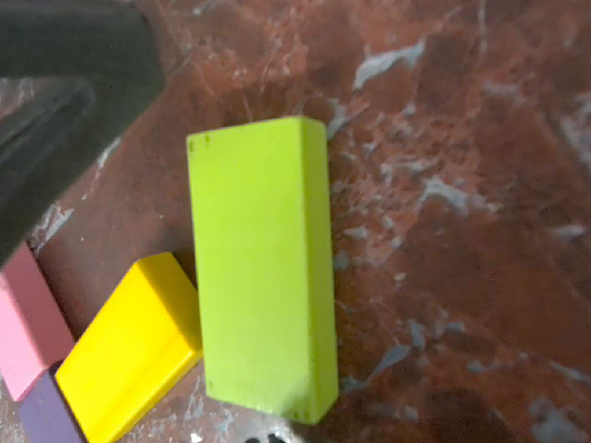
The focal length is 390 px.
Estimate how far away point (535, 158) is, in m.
0.071
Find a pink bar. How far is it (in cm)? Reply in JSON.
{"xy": [22, 321], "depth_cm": 14.0}
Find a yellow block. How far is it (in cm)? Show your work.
Pixel: (134, 351)
Edge pixels: (96, 317), (168, 388)
Size in the image = sqrt((168 - 96)**2 + (388 - 317)**2) = 101 px
True size ~ 3.0 cm
Distance from the camera = focal length * true size / size in the image = 390 * 3.0 / 101 = 11.6 cm
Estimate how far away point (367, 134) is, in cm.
8.6
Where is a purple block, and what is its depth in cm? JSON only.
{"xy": [53, 432], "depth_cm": 13.5}
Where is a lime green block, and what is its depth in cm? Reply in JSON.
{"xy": [263, 267], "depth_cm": 8.6}
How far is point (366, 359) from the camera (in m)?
0.092
